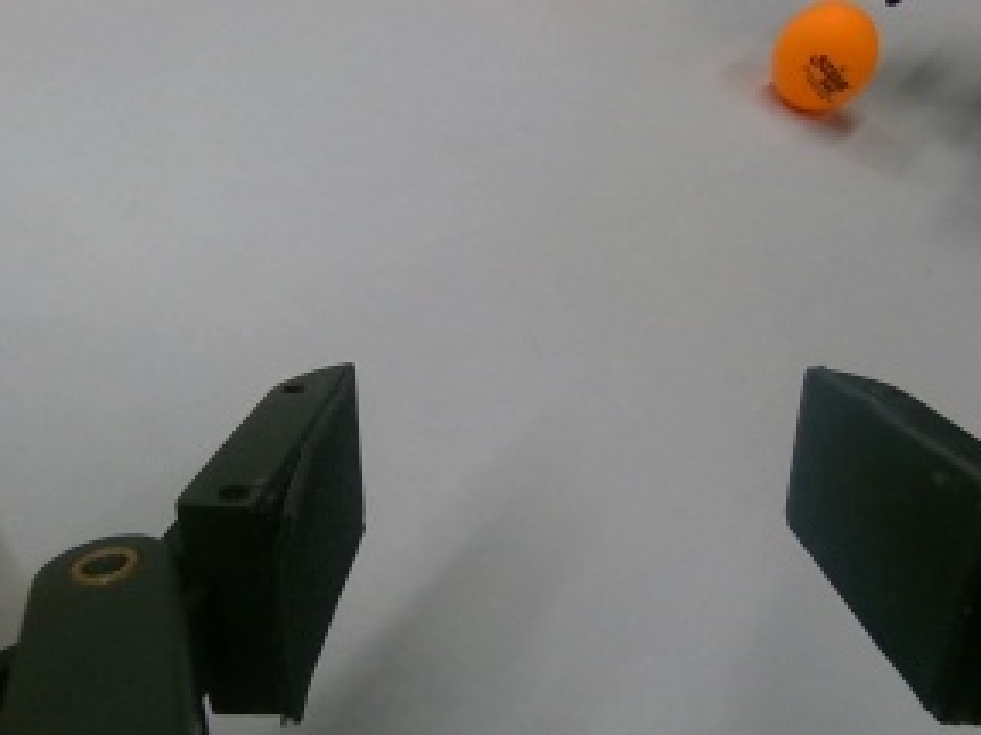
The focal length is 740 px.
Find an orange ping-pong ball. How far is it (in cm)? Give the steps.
Pixel: (825, 46)
Edges: (774, 56), (876, 56)
Apparent span = 876 − 774 = 102 px
Actual span ≈ 3.8 cm
Distance = focal length × actual span ÷ apparent span = 740 × 3.8 ÷ 102 = 27.6 cm
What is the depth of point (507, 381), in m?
0.180
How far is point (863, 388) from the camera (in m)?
0.092
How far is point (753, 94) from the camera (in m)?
0.308
